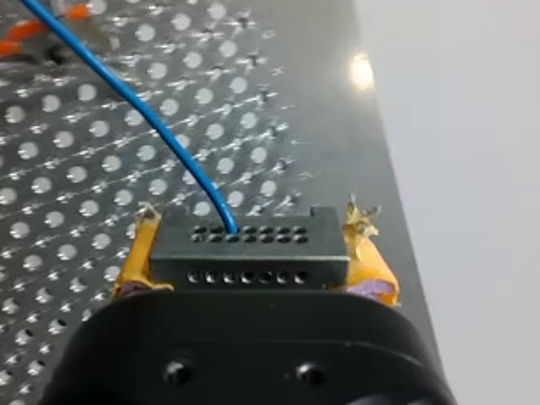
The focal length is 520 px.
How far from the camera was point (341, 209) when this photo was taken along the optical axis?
0.305 meters

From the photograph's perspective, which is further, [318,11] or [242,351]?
[318,11]

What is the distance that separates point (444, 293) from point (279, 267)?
0.245m

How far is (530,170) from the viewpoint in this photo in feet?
1.068

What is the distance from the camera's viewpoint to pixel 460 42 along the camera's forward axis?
12.11 inches

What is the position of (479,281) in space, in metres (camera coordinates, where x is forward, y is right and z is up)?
(0.334, 0.130, -0.049)

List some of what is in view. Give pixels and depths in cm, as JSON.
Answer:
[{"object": "connector", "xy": [246, 262], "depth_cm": 11.4}]

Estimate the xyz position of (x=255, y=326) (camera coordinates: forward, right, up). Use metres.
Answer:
(0.081, -0.002, -0.019)

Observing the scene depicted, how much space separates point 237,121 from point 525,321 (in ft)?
0.733

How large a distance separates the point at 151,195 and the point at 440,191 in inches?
6.74

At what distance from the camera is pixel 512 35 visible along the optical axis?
12.23 inches

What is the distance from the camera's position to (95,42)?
275 millimetres

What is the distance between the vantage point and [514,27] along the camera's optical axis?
0.310 m

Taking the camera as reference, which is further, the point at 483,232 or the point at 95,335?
the point at 483,232

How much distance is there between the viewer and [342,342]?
7.9 cm

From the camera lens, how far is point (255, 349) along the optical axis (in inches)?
3.02

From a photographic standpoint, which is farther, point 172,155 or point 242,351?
point 172,155

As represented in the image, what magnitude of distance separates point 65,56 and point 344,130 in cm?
15.6
